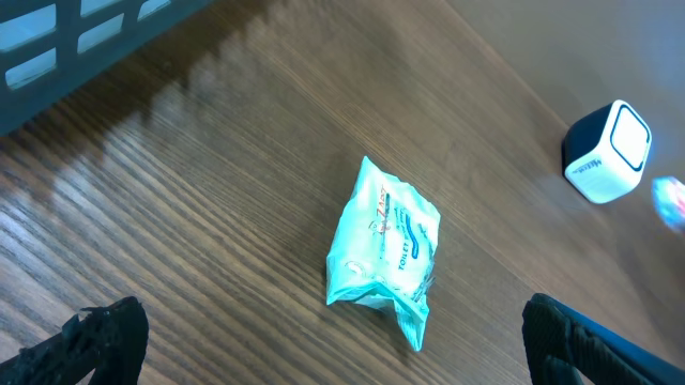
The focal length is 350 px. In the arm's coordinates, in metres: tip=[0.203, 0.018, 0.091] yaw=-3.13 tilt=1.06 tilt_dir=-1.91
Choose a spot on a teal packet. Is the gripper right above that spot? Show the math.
Teal packet: at (379, 260)
Going straight down, the gripper lands at: (228, 346)
Error right in the image: about 0.074 m
Error up in the image: about 0.050 m
Image right, in the arm's axes = (cos(yaw), sin(yaw)) = (cos(-3.13), sin(-3.13)) = (-1.000, -0.012)
Image up, in the arm's axes = (-sin(yaw), cos(yaw)) = (0.012, -1.000)
Move = error right * image right + error up * image up = 0.074 * (-1.000, -0.012) + 0.050 * (0.012, -1.000) = (-0.073, -0.051) m
New position = tip + move = (0.203, 0.018) + (-0.073, -0.051) = (0.130, -0.033) m
Length of the move = sqrt((-0.073)^2 + (-0.051)^2) = 0.089 m
Lined up (within 0.02 m)? 0.089 >= 0.02, so no
